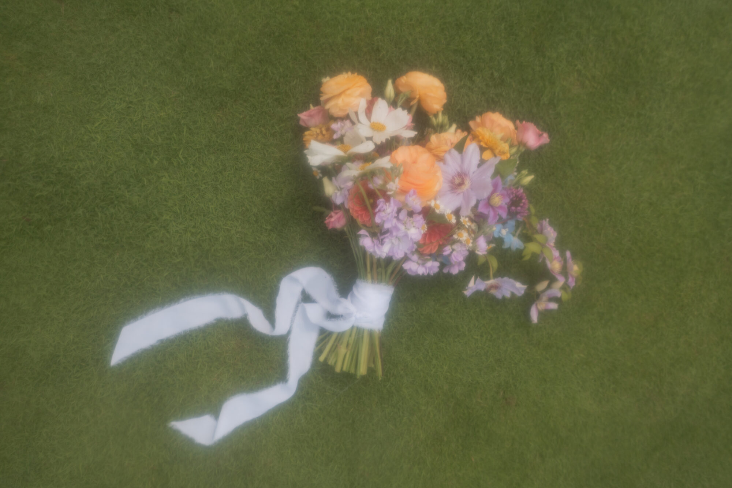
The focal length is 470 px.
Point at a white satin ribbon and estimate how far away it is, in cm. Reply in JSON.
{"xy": [285, 318], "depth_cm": 61.4}
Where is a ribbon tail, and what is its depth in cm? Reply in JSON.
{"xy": [262, 397], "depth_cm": 62.3}
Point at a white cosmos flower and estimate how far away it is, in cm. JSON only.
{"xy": [333, 152], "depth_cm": 46.1}
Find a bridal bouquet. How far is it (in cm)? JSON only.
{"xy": [385, 229], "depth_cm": 48.2}
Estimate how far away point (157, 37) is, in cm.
61.2
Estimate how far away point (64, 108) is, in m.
0.612
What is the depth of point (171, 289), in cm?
63.1
